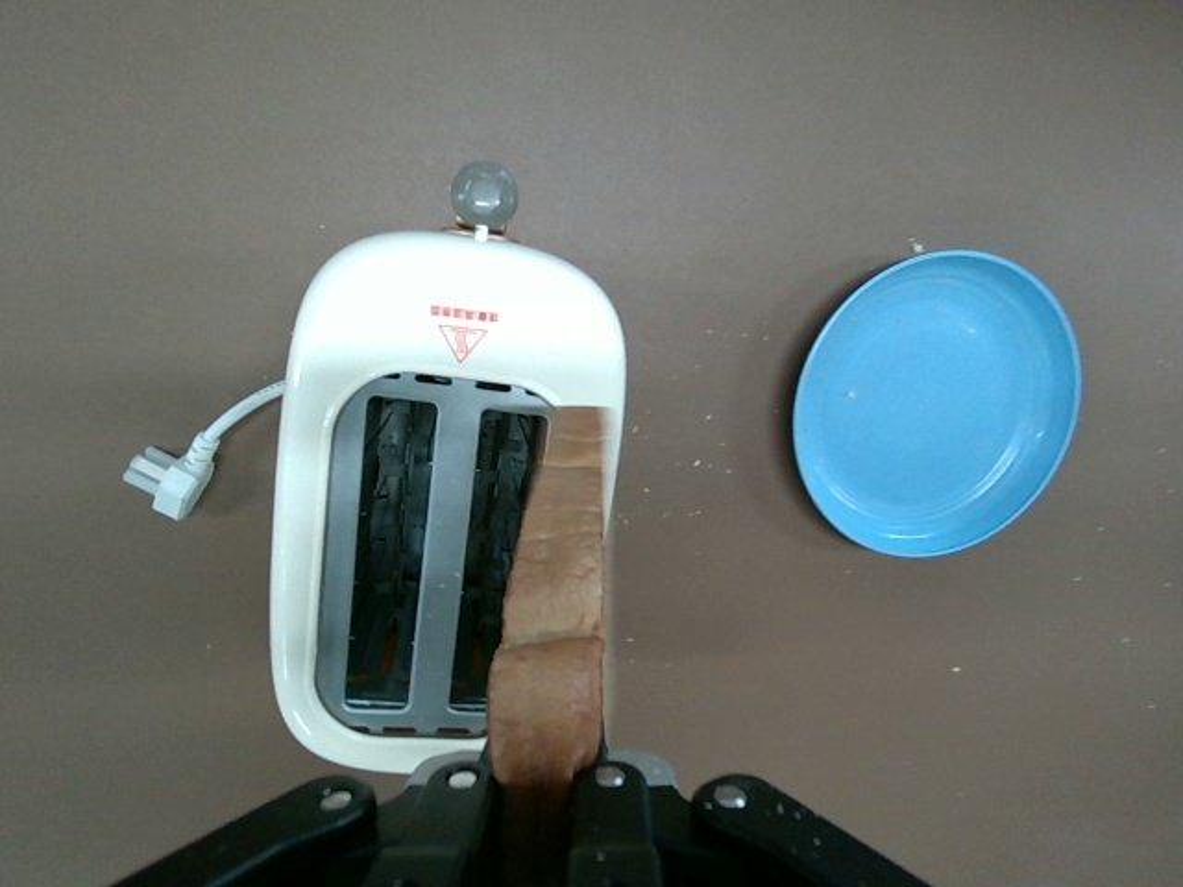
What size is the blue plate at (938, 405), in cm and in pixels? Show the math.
Actual size ≈ 19.6 cm
Opposite edges: (826, 514), (1049, 291)
Size in pixels = √((1049 − 826)² + (514 − 291)²) = 315 px
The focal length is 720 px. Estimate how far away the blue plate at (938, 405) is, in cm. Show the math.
Depth = focal length × actual size / size in pixels = 720 × 19.6 / 315 = 44.8 cm
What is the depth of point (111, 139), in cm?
36.3
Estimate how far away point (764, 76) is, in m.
0.410
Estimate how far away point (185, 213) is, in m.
0.376
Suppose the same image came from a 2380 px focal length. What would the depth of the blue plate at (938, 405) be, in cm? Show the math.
Depth = focal length × actual size / size in pixels = 2380 × 19.6 / 315 = 148.1 cm
